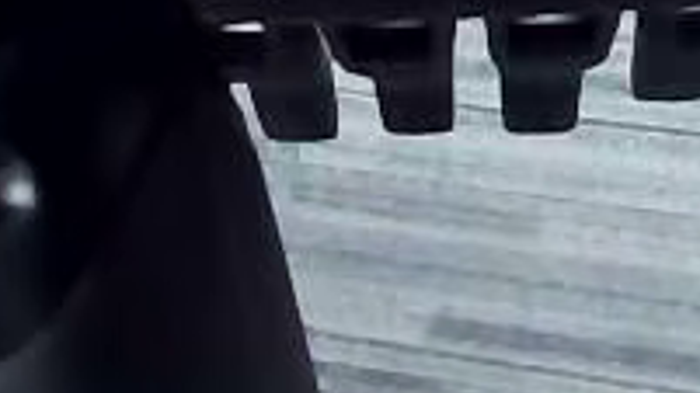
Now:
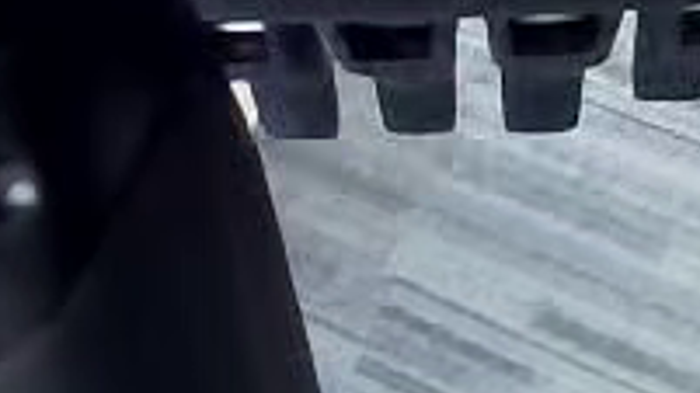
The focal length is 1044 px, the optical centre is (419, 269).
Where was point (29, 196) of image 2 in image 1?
on the gripper
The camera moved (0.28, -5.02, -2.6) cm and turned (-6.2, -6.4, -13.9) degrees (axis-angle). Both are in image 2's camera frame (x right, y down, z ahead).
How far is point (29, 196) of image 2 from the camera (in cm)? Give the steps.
In image 1: it moves with the camera, so can't triangulate
Depth ≈ 5.0 cm
